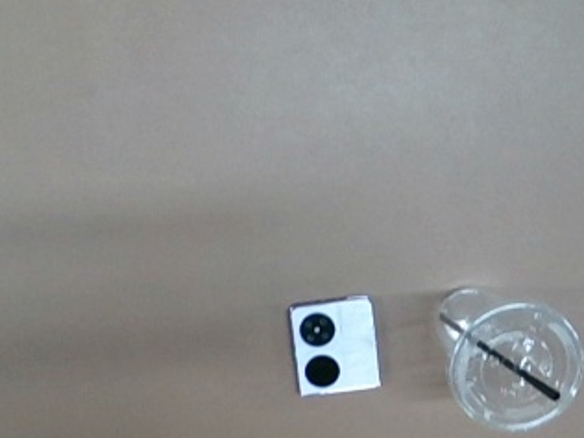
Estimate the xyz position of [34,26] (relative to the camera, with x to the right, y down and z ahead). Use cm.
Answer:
(-21.7, -16.0, 61.8)

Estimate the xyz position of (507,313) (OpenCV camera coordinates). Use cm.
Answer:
(16.1, 7.1, 53.0)

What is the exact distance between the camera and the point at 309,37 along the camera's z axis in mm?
622

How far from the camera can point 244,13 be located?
2.030ft

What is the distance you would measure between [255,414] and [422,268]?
206 millimetres

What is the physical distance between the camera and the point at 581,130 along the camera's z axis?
2.075 feet

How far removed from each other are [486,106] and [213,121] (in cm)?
23.6

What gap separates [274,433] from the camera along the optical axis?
0.662 metres

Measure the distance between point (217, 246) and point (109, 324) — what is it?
12.3cm

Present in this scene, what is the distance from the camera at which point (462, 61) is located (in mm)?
625

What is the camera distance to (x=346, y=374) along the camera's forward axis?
64.4cm

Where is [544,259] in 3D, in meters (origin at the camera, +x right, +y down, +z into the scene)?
(0.227, 0.038, 0.645)

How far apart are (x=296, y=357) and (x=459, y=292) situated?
6.26 inches

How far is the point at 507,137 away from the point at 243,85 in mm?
233

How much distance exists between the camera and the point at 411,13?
24.41 inches

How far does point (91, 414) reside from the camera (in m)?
0.657

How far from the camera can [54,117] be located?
0.627 meters

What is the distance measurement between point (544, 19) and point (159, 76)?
1.075 ft
